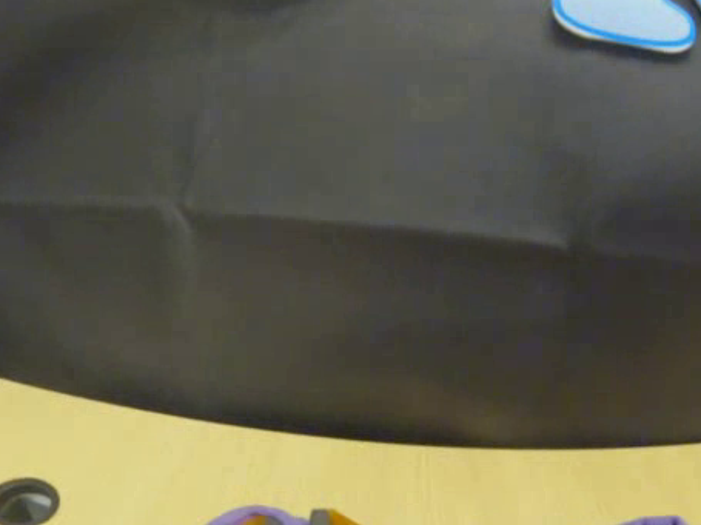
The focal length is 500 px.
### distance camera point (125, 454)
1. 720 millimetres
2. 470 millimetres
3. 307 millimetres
3

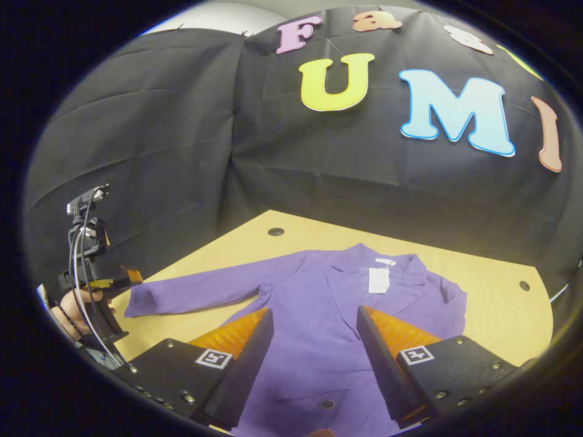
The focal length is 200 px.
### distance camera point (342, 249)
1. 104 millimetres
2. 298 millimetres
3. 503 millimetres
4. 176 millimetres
3

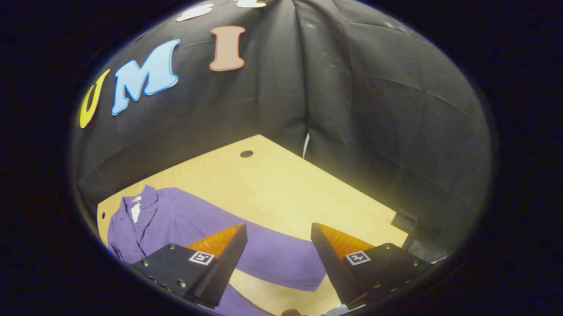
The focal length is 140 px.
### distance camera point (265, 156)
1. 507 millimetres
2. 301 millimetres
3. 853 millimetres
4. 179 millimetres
1

